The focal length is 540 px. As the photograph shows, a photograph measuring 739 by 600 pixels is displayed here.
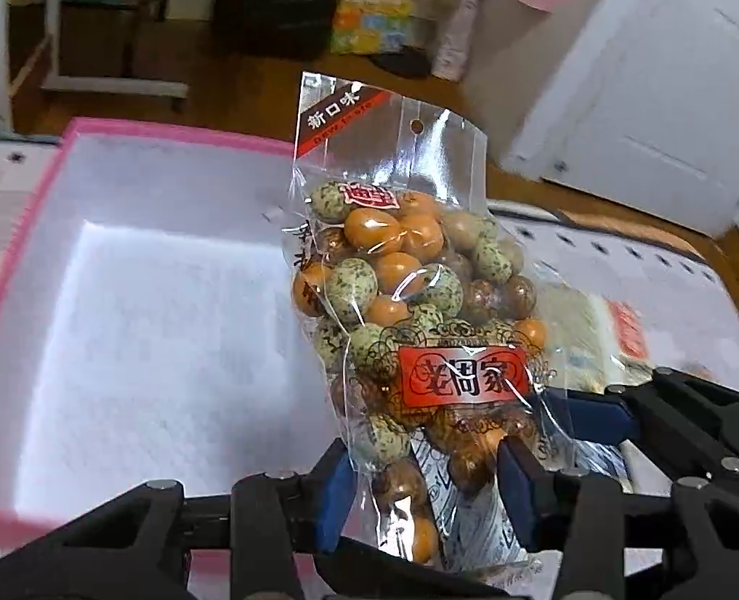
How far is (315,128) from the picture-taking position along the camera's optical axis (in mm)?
170

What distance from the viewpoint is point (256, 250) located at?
471 mm

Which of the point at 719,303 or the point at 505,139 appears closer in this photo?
the point at 719,303

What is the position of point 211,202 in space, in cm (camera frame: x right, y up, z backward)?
(-13.1, 8.0, -43.0)

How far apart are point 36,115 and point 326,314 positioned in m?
1.284

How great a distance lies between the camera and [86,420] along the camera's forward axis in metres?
0.333

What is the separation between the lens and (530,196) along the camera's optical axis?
1.476m

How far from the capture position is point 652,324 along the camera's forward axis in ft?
1.852

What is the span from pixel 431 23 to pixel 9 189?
1633mm

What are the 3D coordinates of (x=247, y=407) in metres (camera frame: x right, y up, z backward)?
(-0.088, -0.076, -0.379)

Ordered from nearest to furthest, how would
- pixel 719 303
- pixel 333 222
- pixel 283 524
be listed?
pixel 283 524 < pixel 333 222 < pixel 719 303

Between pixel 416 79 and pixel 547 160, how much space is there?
0.530 meters

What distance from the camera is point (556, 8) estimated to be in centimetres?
124.2

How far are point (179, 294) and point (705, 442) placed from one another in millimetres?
380

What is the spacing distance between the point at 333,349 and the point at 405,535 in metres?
0.057

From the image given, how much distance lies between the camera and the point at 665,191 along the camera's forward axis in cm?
157.9

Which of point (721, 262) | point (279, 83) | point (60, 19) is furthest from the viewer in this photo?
point (721, 262)

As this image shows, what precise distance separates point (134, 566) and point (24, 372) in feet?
1.024

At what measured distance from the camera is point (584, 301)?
1.611 feet

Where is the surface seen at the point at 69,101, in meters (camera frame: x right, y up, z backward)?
(-0.751, 0.491, -1.133)

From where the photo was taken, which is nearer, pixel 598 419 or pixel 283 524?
pixel 283 524

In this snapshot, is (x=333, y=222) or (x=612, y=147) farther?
(x=612, y=147)

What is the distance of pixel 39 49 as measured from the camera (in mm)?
937
